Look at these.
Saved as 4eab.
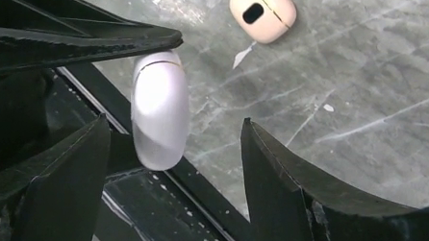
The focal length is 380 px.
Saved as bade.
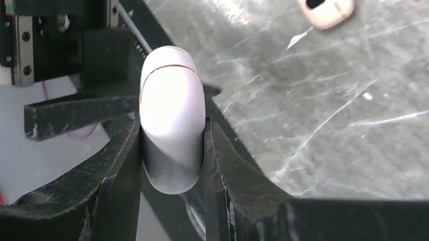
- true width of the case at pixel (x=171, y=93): 2.2 cm
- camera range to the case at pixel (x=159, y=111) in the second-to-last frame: 15.6 cm
